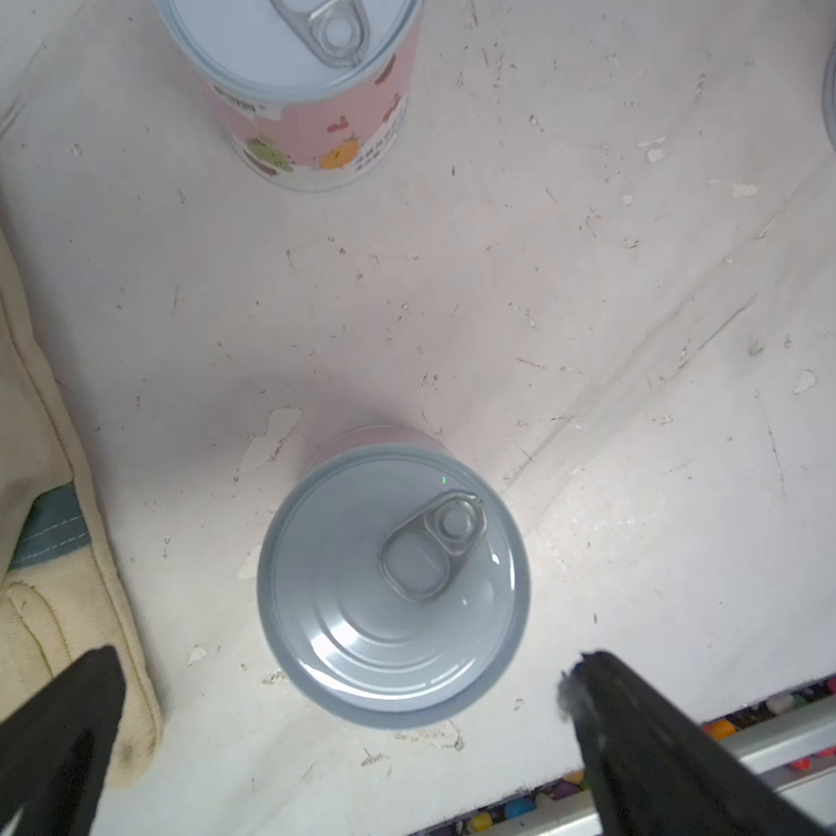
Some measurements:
the pink tin at pixel [393, 579] side-to-side offset (m): right 0.01
gripper advance to level with the pink tin at pixel [393, 579] (m): 0.03
